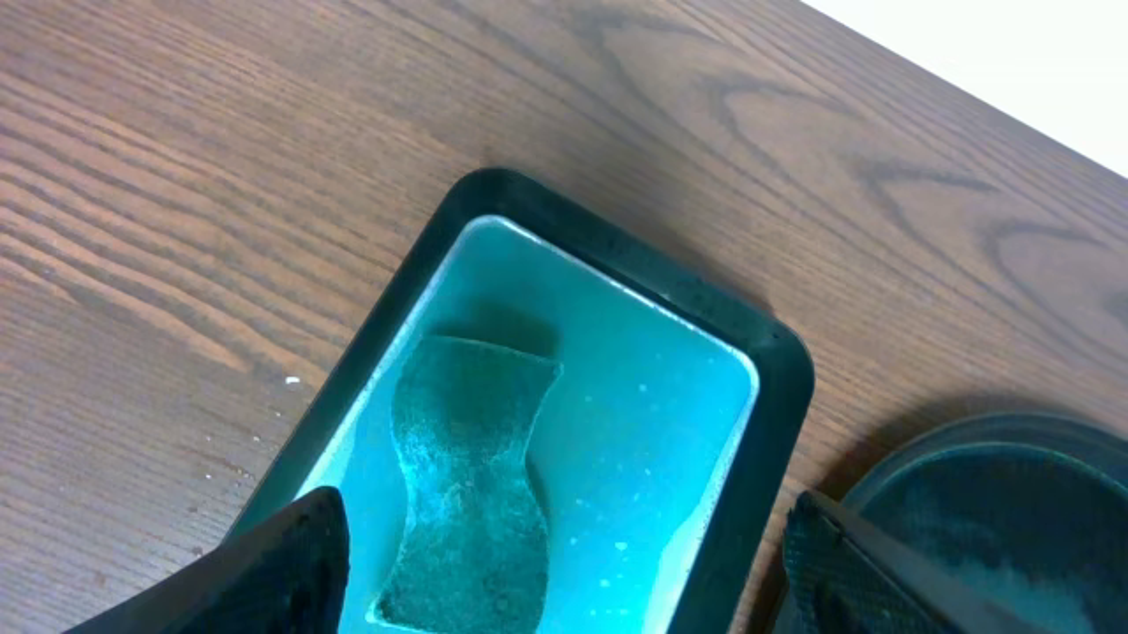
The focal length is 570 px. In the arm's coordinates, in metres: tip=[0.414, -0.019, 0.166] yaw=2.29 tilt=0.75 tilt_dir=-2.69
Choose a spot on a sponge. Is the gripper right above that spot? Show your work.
Sponge: pixel (462, 476)
Going straight down, the gripper lands at: (478, 491)
Error right in the picture ≈ -0.007 m
Error up in the picture ≈ 0.006 m
Picture right, in the arm's axes = (cos(yaw), sin(yaw)) = (cos(2.29), sin(2.29)) = (-0.659, 0.752)
Picture up, in the arm's axes = (-sin(yaw), cos(yaw)) = (-0.752, -0.659)
Move = error right × picture right + error up × picture up = -0.007 × (-0.659, 0.752) + 0.006 × (-0.752, -0.659) = (0.000, -0.009) m
New position = tip + move = (0.414, -0.019) + (0.000, -0.009) = (0.414, -0.028) m
Distance to move = √(0.000² + (-0.009)²) = 0.009 m
Lined up (within 0.02 m)? 0.009 < 0.02, so yes
